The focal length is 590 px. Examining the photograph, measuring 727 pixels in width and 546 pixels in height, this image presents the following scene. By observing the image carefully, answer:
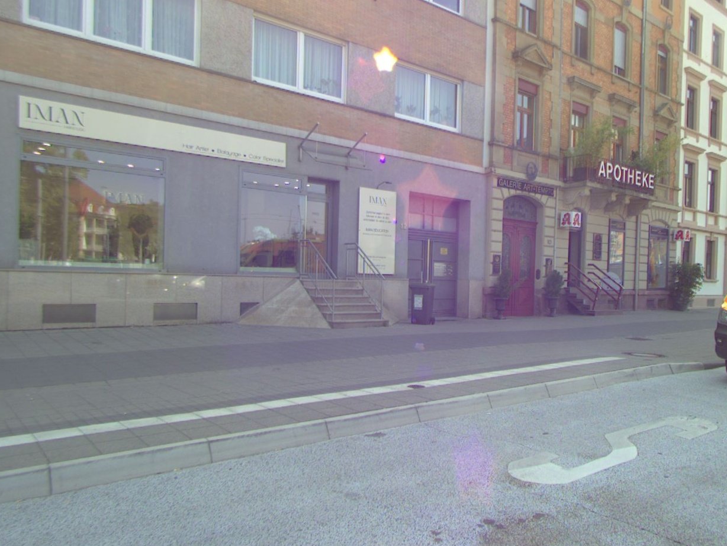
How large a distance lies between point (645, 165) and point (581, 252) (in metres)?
4.31

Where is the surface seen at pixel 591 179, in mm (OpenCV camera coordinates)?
(7963, -3110, 19986)

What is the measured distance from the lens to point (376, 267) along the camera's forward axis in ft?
52.3

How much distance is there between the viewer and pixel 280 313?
530 inches

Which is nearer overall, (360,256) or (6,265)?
(6,265)

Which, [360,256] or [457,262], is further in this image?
[457,262]

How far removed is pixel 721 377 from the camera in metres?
7.83

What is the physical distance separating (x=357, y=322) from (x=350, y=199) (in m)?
3.57

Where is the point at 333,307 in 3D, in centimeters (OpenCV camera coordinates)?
(-65, 73, 1318)

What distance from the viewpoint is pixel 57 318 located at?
38.0 ft

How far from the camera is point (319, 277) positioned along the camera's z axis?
1457 cm

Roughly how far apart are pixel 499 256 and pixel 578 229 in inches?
212

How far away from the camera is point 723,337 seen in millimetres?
7985

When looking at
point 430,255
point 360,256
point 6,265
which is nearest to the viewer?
point 6,265

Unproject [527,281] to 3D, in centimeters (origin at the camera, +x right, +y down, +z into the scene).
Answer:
(567, 28, 1995)

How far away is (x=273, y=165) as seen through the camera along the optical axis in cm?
1415

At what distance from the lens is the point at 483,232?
18.4 meters

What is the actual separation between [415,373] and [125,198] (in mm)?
13434

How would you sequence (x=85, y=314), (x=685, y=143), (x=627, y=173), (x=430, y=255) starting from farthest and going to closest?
(x=685, y=143) > (x=627, y=173) > (x=430, y=255) > (x=85, y=314)

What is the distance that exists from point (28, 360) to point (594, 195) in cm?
1936

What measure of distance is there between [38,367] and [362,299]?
794 centimetres

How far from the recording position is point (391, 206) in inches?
637

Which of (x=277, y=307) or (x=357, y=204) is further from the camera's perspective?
(x=357, y=204)
